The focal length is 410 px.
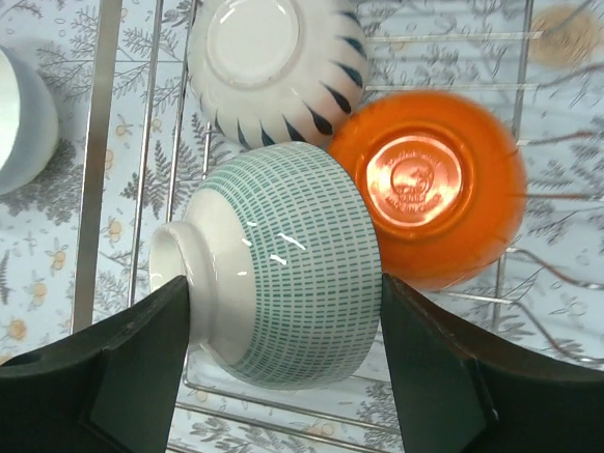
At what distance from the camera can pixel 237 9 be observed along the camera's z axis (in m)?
0.22

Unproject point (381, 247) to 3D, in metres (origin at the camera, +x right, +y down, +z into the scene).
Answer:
(0.038, 0.010, 0.199)

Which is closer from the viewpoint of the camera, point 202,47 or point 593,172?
point 202,47

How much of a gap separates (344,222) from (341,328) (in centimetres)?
3.7

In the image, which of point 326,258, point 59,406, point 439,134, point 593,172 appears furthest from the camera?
point 593,172

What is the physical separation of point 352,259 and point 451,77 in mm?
183

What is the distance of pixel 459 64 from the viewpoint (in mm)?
264

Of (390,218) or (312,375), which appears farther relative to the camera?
(390,218)

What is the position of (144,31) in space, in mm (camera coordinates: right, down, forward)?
(-126, -156, 323)

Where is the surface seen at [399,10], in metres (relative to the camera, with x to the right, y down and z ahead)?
(0.065, -0.144, 0.274)

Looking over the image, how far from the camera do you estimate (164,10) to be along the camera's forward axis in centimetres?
32.5

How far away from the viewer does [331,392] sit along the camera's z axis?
279 millimetres

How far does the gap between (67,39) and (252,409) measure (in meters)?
0.34

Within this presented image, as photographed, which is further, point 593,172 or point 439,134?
point 593,172

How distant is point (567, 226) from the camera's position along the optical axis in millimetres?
247

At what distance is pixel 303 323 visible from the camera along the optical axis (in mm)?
137

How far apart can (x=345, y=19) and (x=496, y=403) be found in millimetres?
206

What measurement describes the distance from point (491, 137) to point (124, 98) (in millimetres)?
275

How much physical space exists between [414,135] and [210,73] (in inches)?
4.47

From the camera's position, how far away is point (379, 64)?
0.908 feet

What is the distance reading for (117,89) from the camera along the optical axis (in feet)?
1.07

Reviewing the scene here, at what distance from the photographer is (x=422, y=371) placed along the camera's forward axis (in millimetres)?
98

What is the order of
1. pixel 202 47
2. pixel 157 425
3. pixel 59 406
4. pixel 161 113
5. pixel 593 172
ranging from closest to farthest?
1. pixel 59 406
2. pixel 157 425
3. pixel 202 47
4. pixel 593 172
5. pixel 161 113
